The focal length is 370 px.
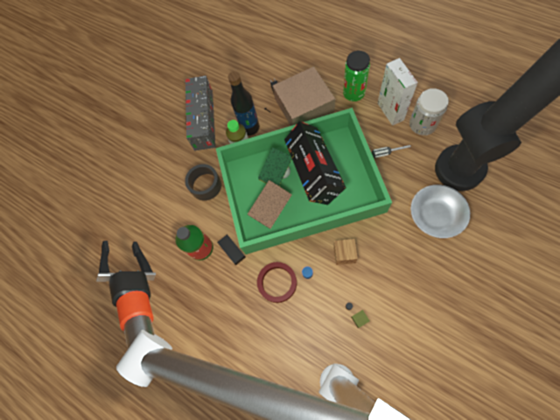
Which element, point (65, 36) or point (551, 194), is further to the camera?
point (65, 36)

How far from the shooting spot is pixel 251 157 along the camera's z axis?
111.1 centimetres

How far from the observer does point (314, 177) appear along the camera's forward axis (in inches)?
35.91

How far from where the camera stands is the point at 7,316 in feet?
3.352

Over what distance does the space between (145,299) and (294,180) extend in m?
0.539

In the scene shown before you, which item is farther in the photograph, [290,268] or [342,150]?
[342,150]

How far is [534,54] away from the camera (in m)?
1.136

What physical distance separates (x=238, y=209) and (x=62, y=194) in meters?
0.552

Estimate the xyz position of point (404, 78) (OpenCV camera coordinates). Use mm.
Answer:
(318, -336, 953)

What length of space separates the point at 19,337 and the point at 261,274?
2.197 ft

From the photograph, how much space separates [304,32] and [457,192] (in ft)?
2.379

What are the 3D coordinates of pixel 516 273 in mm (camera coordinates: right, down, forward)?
(585, 157, 925)

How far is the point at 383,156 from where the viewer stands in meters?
1.071

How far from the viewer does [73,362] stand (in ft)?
3.152

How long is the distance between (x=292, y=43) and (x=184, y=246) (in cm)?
77.6

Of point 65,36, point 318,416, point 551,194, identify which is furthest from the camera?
point 65,36

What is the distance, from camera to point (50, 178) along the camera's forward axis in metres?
1.161

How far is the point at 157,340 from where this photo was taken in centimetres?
62.2

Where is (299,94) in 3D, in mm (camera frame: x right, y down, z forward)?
(58, -339, 1094)

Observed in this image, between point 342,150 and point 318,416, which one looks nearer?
point 318,416

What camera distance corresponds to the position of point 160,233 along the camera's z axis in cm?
106.0

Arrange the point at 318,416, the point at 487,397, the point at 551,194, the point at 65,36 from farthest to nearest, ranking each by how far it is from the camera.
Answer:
the point at 65,36 > the point at 551,194 > the point at 487,397 > the point at 318,416

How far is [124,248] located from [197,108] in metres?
0.454
